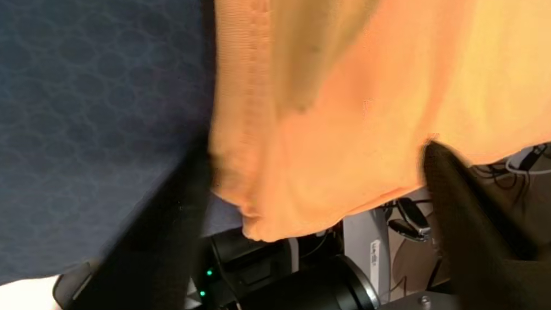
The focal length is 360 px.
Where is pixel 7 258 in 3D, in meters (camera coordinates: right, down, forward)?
(-0.087, 0.034, 0.117)

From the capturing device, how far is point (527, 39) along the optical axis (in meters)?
0.14

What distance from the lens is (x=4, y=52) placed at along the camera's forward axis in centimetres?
7.8

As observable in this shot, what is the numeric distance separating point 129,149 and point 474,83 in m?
0.13

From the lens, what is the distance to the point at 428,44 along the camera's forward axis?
0.387 ft

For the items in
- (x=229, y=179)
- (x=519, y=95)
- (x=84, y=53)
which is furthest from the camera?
(x=519, y=95)

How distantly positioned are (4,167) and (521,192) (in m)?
1.39

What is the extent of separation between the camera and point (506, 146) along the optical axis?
0.20 m

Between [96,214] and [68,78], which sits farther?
[96,214]

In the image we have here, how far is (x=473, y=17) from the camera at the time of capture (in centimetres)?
11.8

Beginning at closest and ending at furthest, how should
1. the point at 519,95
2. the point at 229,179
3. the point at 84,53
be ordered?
the point at 84,53 → the point at 229,179 → the point at 519,95

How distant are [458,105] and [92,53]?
13.4cm

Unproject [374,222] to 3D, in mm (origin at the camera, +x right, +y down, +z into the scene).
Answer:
(188, 129, 661)

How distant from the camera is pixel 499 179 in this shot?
3.650 ft

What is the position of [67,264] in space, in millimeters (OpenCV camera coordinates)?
(-78, 41, 135)

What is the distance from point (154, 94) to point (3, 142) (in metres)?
0.04

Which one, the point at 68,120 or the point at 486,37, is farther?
the point at 486,37

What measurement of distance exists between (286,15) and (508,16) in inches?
3.54

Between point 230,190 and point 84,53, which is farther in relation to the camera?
point 230,190

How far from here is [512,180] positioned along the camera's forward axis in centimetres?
111.7

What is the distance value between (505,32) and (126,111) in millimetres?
137

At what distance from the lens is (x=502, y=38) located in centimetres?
13.2

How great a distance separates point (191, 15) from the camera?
0.293 feet
